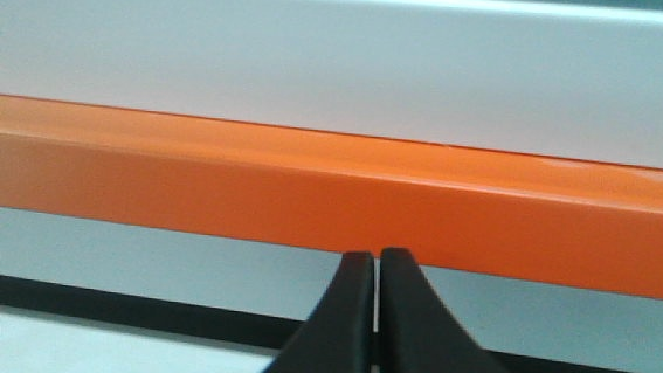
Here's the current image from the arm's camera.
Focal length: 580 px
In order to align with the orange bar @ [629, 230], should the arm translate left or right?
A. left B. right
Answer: B
